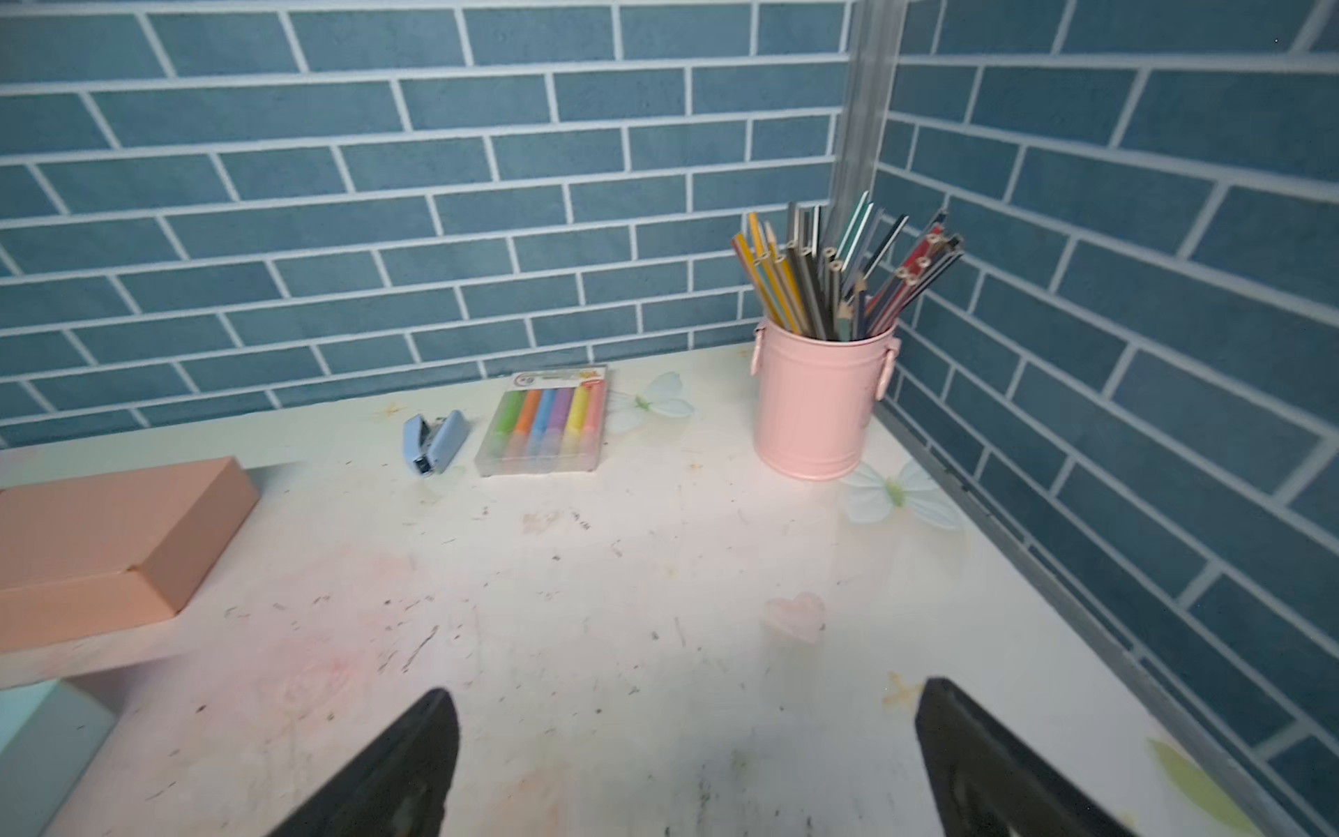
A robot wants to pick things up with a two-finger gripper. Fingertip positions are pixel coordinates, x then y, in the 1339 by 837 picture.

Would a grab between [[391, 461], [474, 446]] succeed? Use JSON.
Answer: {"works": true}

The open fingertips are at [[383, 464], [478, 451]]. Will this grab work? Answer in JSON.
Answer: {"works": true}

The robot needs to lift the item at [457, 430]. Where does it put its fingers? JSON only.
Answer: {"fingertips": [[394, 467], [479, 435]]}

